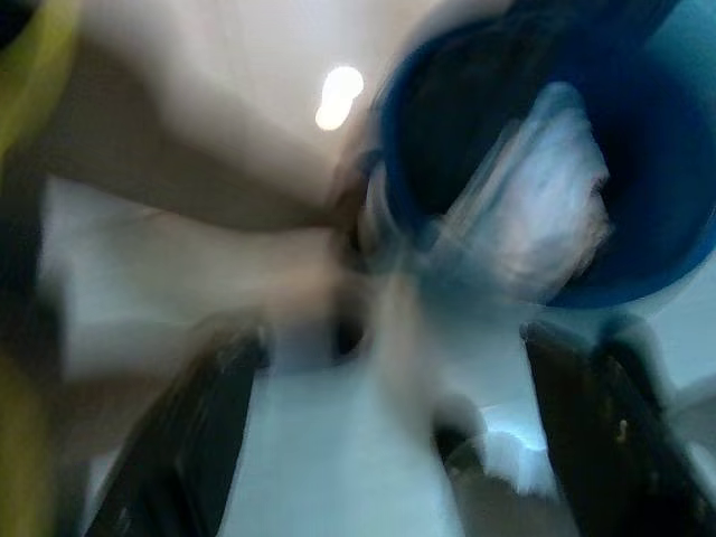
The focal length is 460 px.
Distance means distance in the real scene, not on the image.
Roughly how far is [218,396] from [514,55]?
0.453 meters

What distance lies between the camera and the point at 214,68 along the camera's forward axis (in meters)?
0.775

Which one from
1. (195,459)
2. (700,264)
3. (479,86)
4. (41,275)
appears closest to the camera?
(195,459)

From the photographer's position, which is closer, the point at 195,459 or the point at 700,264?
the point at 195,459

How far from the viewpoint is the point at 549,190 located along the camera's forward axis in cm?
46.1

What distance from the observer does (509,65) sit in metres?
0.441

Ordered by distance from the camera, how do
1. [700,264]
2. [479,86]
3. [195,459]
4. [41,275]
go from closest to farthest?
[195,459]
[700,264]
[479,86]
[41,275]

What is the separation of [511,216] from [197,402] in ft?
1.455

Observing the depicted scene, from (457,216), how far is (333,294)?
0.881ft

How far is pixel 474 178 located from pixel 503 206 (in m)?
0.053

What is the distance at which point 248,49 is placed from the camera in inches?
30.69

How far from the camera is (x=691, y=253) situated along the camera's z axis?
357mm

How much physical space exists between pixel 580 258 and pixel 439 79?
0.742ft

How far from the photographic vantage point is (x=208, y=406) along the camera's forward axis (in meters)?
0.076

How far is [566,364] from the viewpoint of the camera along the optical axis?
8.9 cm

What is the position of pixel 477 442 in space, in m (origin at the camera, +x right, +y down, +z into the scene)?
(0.155, 0.234, 0.603)

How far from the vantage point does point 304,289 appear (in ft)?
2.345

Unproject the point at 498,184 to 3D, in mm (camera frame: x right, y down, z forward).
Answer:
(145, -87, 478)

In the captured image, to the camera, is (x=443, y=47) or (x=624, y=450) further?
(x=443, y=47)

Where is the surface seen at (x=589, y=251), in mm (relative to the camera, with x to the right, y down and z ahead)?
(233, -16, 462)

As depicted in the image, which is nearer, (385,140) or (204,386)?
(204,386)

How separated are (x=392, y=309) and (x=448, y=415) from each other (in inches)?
6.49

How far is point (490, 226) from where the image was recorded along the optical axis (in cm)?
47.8
